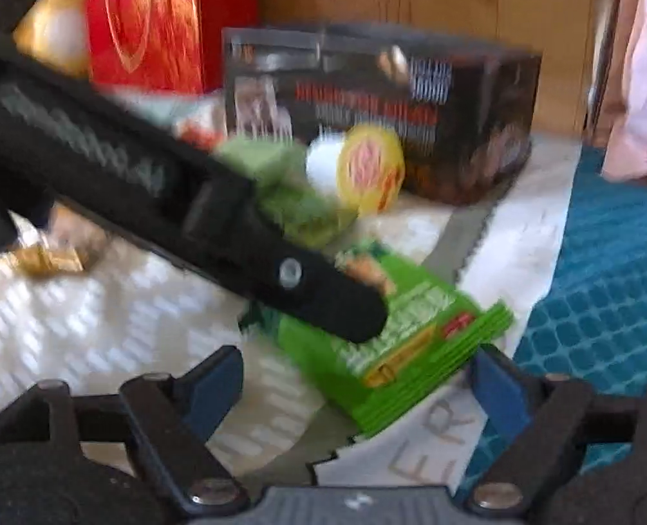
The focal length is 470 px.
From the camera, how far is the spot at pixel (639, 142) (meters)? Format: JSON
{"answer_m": 0.281}
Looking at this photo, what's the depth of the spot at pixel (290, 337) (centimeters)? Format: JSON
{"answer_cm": 16.2}
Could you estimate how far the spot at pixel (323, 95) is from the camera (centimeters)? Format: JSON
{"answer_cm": 28.4}
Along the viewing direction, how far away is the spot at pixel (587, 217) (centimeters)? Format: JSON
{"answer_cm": 24.1}
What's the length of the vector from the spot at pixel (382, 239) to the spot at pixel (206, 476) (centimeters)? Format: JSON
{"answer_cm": 18.0}
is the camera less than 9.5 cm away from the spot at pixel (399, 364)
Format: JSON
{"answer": false}
